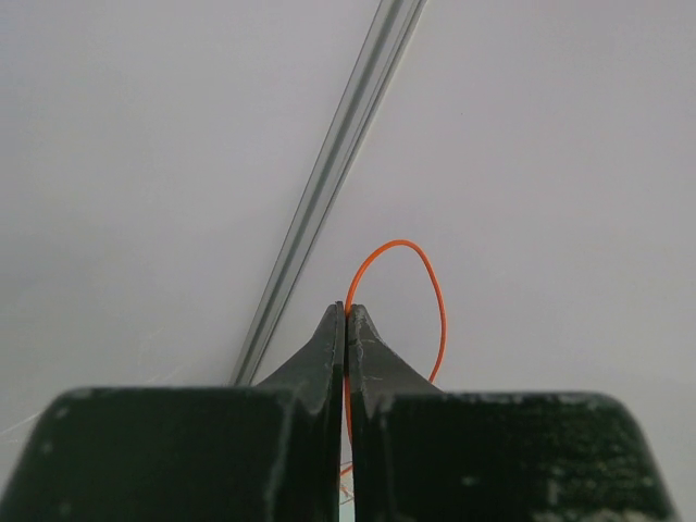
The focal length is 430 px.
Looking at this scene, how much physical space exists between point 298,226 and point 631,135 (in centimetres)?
36.3

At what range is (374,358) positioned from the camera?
9.7 centimetres

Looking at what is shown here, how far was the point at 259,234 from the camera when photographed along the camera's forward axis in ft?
1.541

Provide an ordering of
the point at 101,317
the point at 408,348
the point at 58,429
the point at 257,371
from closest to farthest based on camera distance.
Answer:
the point at 58,429 → the point at 101,317 → the point at 408,348 → the point at 257,371

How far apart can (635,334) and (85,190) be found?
50.2 centimetres

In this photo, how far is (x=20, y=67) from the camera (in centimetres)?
17.0

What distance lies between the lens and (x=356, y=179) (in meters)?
0.502

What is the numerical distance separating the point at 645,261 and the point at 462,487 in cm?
47.3

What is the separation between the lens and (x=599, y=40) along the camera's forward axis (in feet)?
1.188

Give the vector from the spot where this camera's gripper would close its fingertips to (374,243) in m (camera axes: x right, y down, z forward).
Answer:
(0.030, -0.044, 0.374)

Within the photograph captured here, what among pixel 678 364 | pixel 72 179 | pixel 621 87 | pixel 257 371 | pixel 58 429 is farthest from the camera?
pixel 257 371

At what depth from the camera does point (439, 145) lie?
44.8cm

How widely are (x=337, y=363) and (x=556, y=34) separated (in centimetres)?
40.3

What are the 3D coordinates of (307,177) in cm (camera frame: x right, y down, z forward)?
(-5.2, -10.0, 49.3)

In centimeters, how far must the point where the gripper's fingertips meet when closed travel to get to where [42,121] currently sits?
16.4

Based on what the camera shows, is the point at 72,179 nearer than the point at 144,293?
Yes

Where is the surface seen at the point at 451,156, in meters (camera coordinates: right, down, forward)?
(0.106, -0.114, 0.448)

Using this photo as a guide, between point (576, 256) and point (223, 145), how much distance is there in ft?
1.173

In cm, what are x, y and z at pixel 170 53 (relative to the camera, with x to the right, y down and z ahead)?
(-10.0, -11.6, 23.2)

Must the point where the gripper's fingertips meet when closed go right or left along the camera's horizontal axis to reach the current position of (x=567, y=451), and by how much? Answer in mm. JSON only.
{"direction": "right", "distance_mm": 18}

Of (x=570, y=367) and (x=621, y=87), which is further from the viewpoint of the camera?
(x=570, y=367)

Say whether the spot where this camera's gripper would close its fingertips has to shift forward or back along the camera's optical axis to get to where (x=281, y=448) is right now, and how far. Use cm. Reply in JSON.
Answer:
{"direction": "back", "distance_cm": 11.6}

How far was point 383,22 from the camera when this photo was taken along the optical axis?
40.1 centimetres

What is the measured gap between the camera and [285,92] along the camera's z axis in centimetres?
35.1

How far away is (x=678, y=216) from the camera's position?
0.388m

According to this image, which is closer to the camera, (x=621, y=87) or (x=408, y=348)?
(x=621, y=87)

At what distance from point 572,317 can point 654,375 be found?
10.3 centimetres
